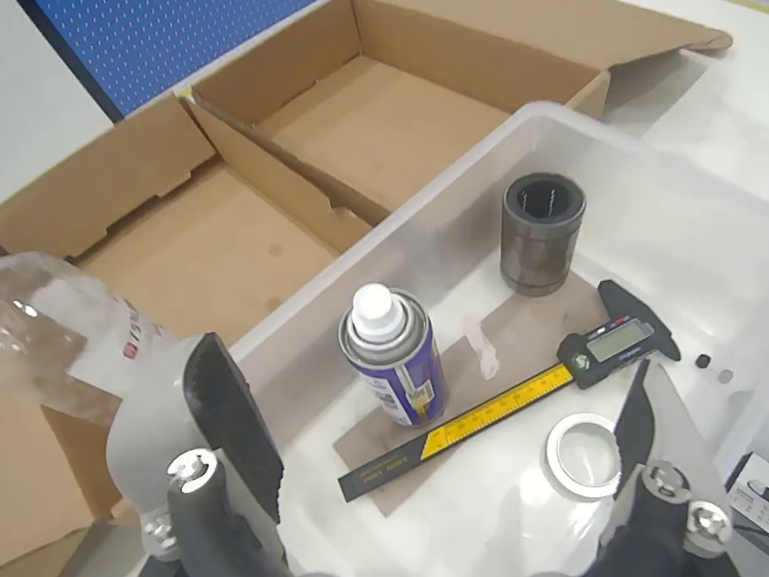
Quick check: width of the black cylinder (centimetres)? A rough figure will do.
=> 5 centimeters
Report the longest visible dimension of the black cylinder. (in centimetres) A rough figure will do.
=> 8 centimeters
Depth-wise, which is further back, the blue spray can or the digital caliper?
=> the digital caliper
